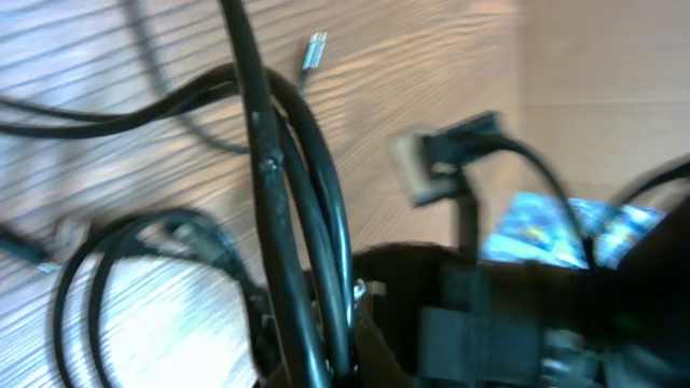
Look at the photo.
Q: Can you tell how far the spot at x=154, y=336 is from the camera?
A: 22.4 cm
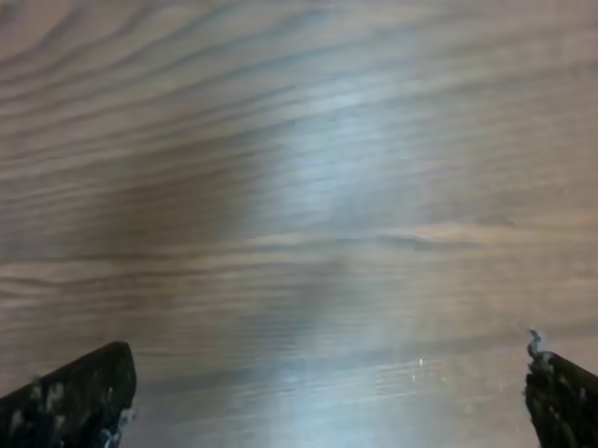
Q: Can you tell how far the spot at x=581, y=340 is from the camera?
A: 24.8 cm
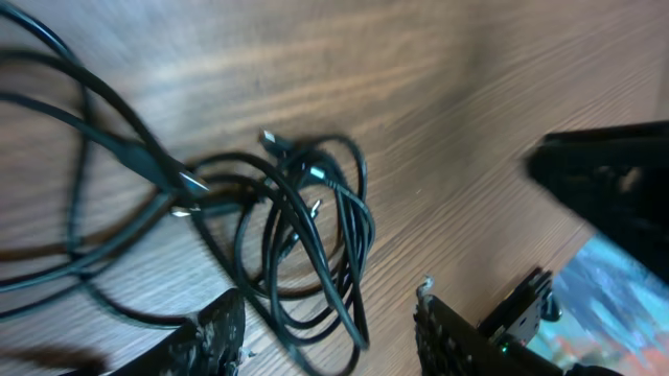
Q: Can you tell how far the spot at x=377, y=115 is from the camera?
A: 24.2 cm
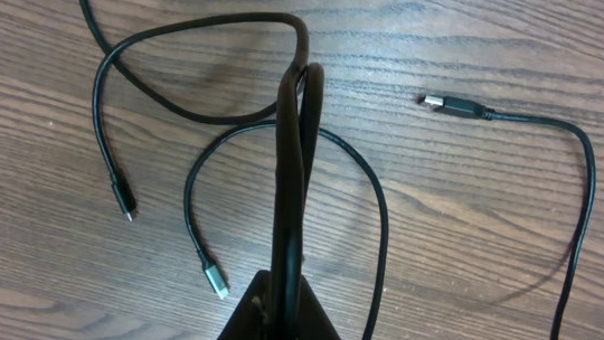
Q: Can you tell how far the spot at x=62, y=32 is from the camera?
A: 22.5 cm
